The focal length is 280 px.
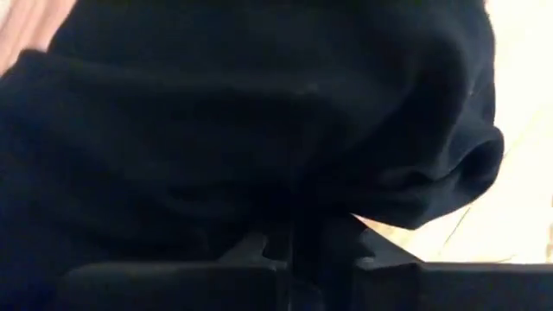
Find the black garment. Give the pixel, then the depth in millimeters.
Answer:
[301, 203], 97 millimeters

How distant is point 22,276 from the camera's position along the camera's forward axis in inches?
3.89

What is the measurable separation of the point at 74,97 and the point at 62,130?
1.1 centimetres

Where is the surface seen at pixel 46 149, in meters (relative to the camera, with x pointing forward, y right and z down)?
(0.089, -0.075, -0.003)

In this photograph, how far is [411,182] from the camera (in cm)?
9.7

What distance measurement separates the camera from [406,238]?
0.13 meters

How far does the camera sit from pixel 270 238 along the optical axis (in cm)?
6.8

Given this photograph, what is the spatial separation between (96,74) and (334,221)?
3.30 inches

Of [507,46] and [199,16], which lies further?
[507,46]

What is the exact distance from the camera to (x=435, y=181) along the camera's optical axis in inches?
3.84

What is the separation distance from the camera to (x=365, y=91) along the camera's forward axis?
0.09m

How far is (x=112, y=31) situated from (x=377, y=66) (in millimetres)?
81

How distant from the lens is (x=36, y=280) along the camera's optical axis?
0.10 m

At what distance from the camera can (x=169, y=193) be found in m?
0.09

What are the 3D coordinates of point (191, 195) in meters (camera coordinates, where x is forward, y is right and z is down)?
(0.095, -0.030, 0.013)

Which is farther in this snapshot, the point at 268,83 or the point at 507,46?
the point at 507,46

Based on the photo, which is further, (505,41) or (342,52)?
(505,41)

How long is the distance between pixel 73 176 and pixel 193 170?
0.04 meters
